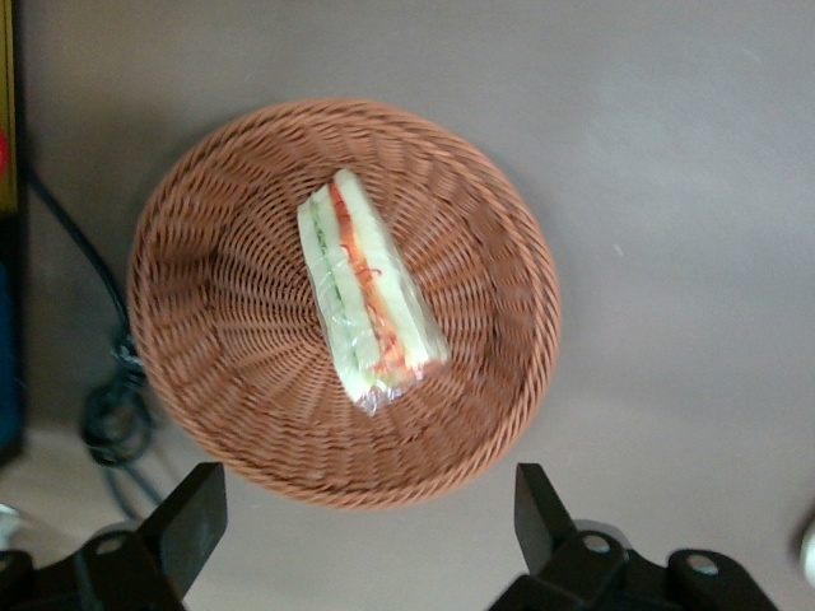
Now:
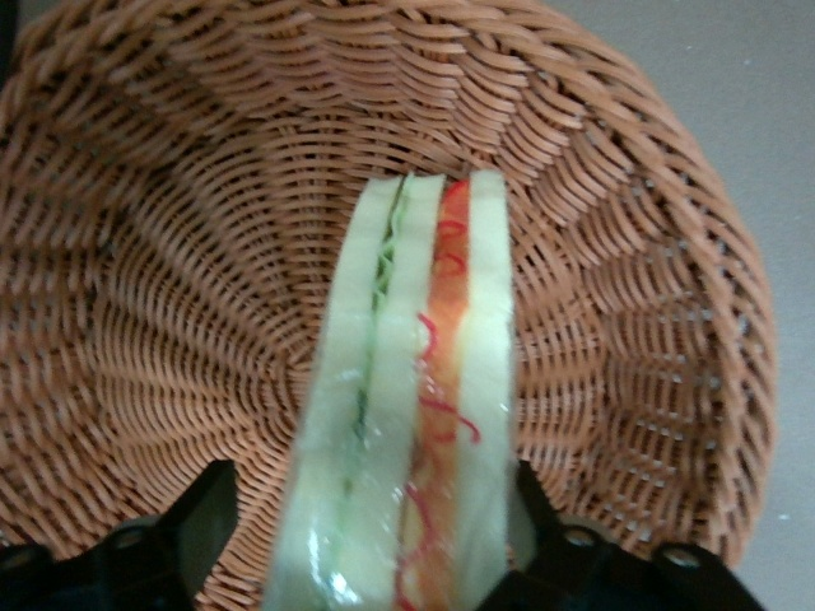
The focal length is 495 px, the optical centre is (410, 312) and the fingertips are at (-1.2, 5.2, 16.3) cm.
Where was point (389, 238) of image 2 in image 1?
[317, 224]
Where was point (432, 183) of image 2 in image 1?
[323, 190]
